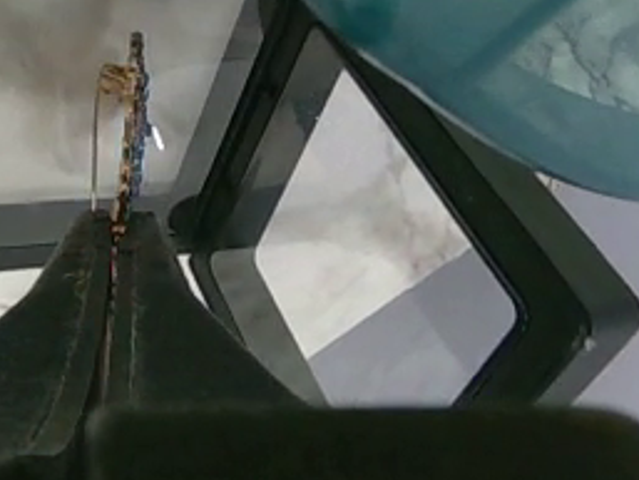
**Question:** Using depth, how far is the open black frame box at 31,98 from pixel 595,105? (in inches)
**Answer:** 4.4 in

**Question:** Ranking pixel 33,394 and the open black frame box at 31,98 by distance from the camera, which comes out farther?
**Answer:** the open black frame box at 31,98

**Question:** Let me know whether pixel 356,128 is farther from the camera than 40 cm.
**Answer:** nope

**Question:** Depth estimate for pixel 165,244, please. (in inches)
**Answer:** 5.0 in

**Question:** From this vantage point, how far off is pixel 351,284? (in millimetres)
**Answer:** 248 mm

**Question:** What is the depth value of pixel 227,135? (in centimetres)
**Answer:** 18.2 cm

